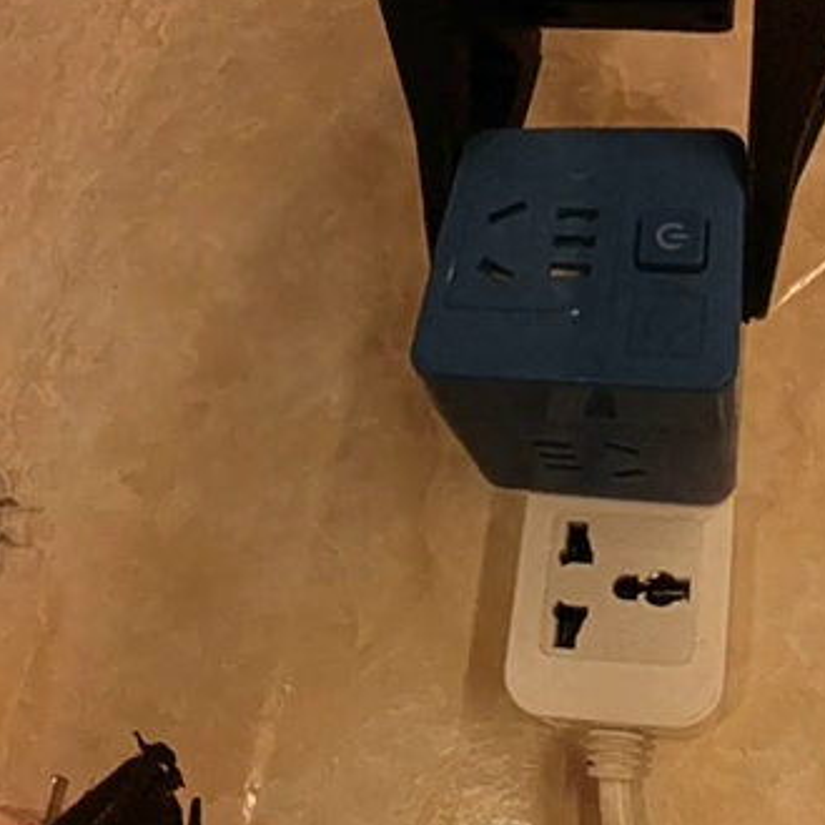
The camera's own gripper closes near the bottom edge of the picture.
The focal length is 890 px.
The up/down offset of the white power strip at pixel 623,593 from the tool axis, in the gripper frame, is 4.1 centimetres down.
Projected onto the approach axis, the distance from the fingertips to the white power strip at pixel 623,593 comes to 8.7 centimetres.
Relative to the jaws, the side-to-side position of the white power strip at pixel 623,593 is 2.2 centimetres right.
